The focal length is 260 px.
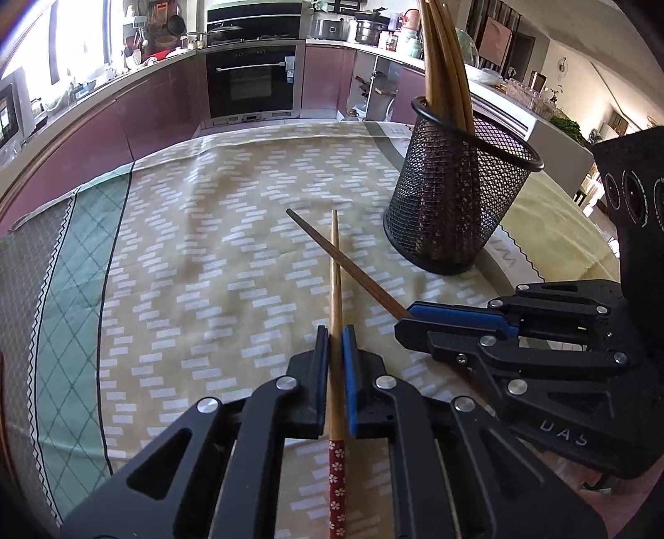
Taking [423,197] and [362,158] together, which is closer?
[423,197]

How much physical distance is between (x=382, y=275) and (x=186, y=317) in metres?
0.124

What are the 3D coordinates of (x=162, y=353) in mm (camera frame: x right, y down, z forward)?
(-95, 47, 113)

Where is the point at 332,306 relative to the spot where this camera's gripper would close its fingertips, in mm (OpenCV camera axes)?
(0, -14, 4)

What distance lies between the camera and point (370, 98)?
143.7 cm

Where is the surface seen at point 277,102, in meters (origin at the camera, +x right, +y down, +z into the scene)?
(-0.505, -1.489, 1.905)

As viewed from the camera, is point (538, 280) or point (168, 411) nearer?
point (168, 411)

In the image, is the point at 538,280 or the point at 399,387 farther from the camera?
the point at 538,280

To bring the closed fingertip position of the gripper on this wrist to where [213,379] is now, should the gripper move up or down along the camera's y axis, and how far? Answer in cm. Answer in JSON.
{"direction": "down", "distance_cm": 2.2}

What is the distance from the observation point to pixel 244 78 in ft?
5.329

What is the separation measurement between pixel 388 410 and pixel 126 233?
8.66 inches

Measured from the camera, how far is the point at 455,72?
0.408 ft

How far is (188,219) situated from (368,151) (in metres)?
0.194

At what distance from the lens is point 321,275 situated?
0.158m

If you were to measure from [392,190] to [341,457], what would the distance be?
0.210 metres

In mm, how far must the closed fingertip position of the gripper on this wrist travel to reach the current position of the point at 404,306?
48

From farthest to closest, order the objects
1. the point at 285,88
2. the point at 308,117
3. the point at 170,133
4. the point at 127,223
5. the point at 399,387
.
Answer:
the point at 308,117
the point at 285,88
the point at 170,133
the point at 127,223
the point at 399,387

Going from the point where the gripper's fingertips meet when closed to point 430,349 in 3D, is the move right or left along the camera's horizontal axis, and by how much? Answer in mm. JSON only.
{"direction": "right", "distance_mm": 44}

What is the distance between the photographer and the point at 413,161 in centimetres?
14.1

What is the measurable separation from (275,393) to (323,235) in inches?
4.82

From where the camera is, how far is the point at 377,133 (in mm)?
278

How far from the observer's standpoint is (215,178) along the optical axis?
198 millimetres

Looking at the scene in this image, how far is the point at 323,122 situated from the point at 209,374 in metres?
0.277

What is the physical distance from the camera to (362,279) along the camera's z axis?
0.479ft

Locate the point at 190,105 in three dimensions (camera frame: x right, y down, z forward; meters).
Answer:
(-1.166, -1.329, 1.524)

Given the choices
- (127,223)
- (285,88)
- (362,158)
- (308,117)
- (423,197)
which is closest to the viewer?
(423,197)

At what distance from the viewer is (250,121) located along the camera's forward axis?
1.982 m
